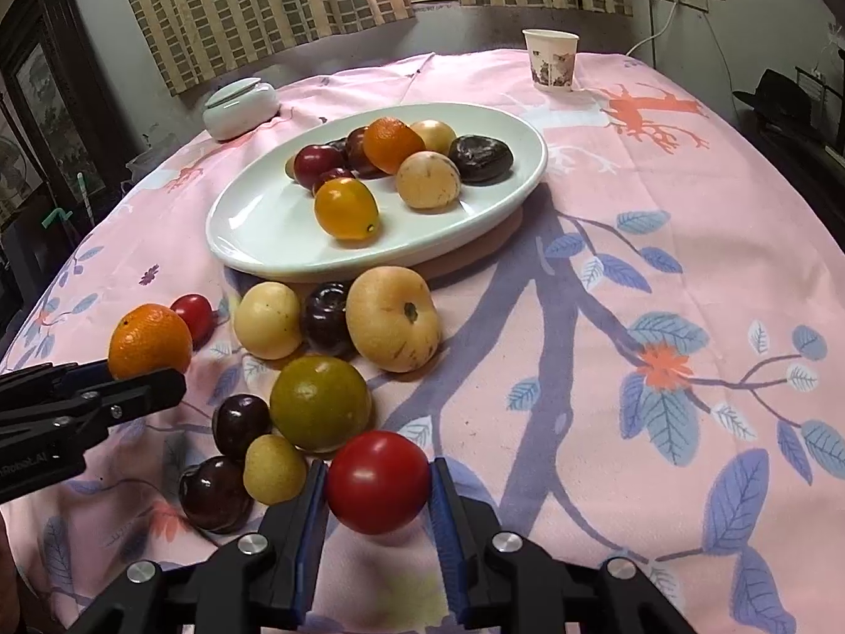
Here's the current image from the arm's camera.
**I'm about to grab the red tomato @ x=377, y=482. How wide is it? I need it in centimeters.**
3.1 centimeters.

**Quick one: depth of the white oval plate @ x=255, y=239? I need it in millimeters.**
266 millimeters.

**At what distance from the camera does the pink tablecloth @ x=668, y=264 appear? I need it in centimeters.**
16.6 centimeters.

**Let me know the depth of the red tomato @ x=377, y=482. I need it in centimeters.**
10.6 centimeters.

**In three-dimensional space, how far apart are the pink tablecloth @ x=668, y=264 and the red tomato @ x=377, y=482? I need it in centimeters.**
19.5 centimeters.

